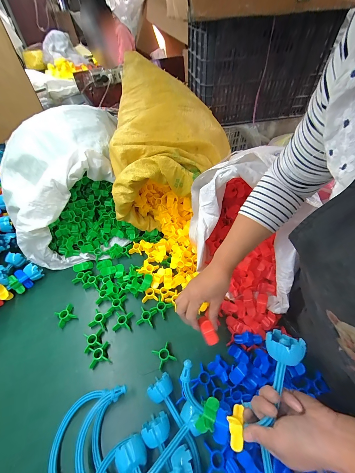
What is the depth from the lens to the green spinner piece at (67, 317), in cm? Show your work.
Edge pixels: (59, 326), (76, 315)
True size across the view ~ 5.1 cm
Apparent size = sqrt((76 - 59)**2 + (326 - 315)**2) = 20 px
Focal length ~ 200 px
Depth = focal length * true size / apparent size = 200 * 5.1 / 20 = 51.0 cm
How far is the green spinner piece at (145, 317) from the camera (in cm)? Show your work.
Edge pixels: (155, 307), (150, 326)
True size across the view ~ 5.0 cm
Apparent size = sqrt((155 - 150)**2 + (326 - 307)**2) = 20 px
Depth = focal length * true size / apparent size = 200 * 5.0 / 20 = 50.0 cm
